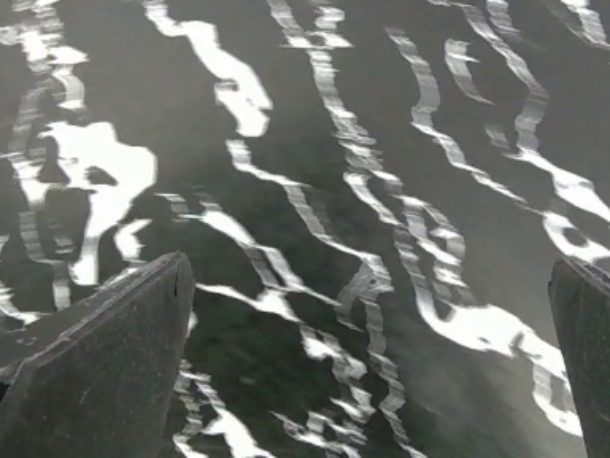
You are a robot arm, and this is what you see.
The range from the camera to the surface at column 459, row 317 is 0.21 meters.
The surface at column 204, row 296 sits 0.21 meters from the camera.
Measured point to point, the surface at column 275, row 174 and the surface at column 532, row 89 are 0.10 meters apart.
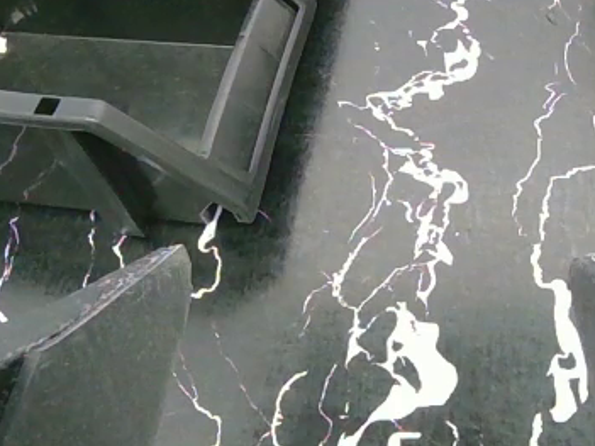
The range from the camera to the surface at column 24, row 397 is 0.09 meters.
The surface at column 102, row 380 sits 0.11 meters from the camera.
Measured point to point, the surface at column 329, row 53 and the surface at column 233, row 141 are 0.10 meters apart.
